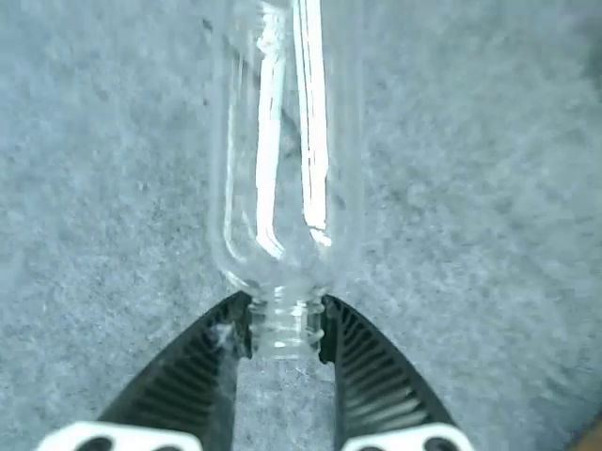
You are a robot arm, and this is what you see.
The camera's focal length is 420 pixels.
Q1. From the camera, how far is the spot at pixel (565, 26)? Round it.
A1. about 19 centimeters

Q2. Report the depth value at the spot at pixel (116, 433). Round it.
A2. about 7 centimeters

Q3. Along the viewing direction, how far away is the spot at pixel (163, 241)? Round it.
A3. about 19 centimeters

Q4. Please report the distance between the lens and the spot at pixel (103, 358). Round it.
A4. about 19 centimeters

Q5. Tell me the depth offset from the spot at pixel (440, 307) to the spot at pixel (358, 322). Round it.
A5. about -7 centimeters

